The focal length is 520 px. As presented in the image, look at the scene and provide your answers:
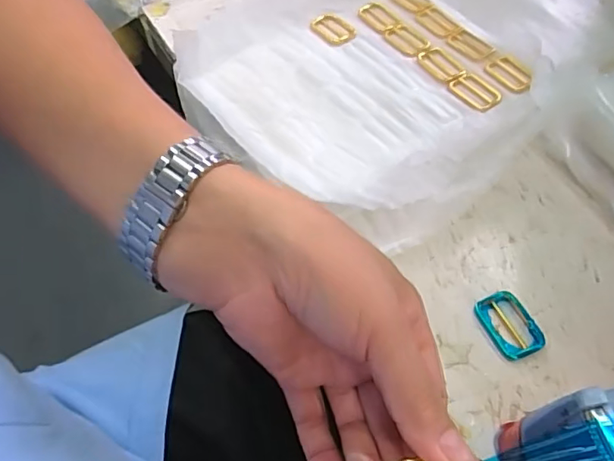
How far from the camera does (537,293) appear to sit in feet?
1.165

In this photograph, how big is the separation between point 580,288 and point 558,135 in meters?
0.116

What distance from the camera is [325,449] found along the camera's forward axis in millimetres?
280

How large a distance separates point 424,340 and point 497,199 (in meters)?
0.190

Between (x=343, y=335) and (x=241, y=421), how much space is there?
21.8cm

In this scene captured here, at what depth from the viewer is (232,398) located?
15.78 inches

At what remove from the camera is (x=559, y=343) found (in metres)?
0.338

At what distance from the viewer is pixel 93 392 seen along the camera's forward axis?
401 millimetres

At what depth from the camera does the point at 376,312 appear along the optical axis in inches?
8.31

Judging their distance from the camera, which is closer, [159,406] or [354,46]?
[159,406]

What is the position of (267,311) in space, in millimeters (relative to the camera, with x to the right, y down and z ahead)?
(-17, 34, 222)

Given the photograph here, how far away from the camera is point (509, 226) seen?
0.386 meters

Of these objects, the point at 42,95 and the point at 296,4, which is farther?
the point at 296,4

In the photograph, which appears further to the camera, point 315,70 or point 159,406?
point 315,70

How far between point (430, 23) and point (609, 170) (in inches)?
9.41

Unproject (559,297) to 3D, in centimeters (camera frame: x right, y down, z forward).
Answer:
(17.2, 4.6, 35.4)

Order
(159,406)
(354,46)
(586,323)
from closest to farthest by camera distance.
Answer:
(586,323) → (159,406) → (354,46)

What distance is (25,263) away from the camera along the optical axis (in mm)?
1056

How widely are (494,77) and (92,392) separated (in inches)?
17.15

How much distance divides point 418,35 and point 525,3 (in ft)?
0.464

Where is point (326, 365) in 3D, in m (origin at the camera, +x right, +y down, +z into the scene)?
(0.010, 0.069, 0.266)

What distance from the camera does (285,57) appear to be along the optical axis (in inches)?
19.42

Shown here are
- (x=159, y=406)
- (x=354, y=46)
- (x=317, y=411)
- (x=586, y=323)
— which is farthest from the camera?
(x=354, y=46)
